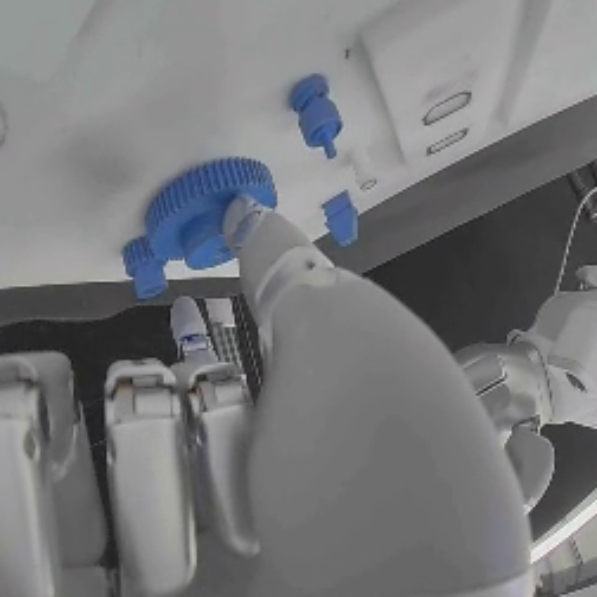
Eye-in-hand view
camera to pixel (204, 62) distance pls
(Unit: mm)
It's 72 mm away.
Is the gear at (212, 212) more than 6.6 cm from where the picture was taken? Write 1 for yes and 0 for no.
1
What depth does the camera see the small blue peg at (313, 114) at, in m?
About 0.097 m.
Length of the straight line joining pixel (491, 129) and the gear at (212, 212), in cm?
Close to 18.3 cm.
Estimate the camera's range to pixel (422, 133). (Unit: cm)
It's roughly 14.5 cm from the lens.
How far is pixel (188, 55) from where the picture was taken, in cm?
Looks like 6.8 cm.
